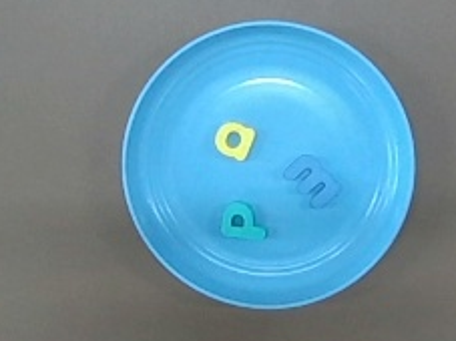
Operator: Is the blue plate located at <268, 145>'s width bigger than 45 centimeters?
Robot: nope
